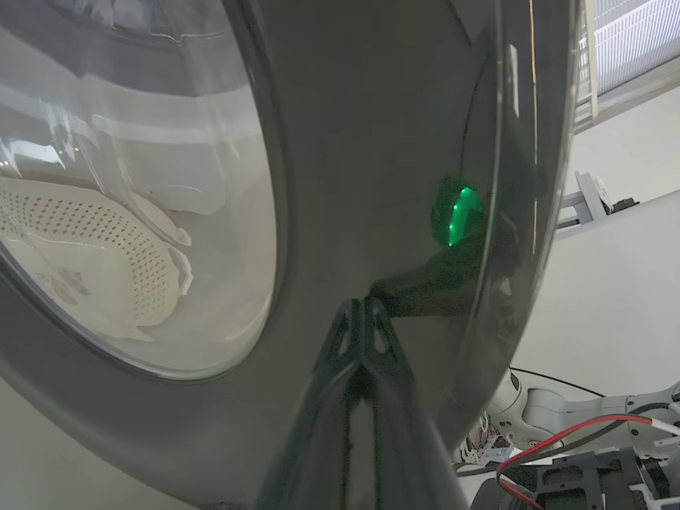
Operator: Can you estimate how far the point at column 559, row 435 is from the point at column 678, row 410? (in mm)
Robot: 141mm
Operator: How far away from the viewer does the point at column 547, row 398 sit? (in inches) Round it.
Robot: 19in
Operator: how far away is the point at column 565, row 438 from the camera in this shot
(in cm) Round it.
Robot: 43cm
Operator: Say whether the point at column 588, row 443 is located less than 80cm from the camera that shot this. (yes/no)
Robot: yes
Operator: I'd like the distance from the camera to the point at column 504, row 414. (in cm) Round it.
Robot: 48cm
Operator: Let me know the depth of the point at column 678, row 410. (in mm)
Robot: 369mm
